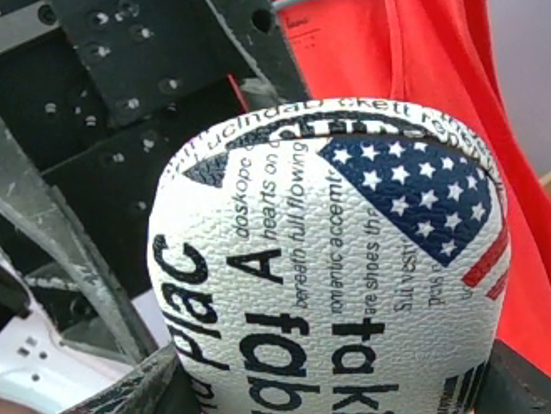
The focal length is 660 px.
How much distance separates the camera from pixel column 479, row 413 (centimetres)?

13.6

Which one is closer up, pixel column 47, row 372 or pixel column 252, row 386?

pixel column 252, row 386

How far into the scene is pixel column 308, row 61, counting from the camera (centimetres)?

49.7

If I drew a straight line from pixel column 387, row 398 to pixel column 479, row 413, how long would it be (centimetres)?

3.4

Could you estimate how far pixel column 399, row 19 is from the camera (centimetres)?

39.6

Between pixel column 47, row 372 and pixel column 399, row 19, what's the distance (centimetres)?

37.1

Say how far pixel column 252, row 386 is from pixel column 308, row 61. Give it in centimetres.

40.5

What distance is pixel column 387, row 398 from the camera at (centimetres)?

11.4

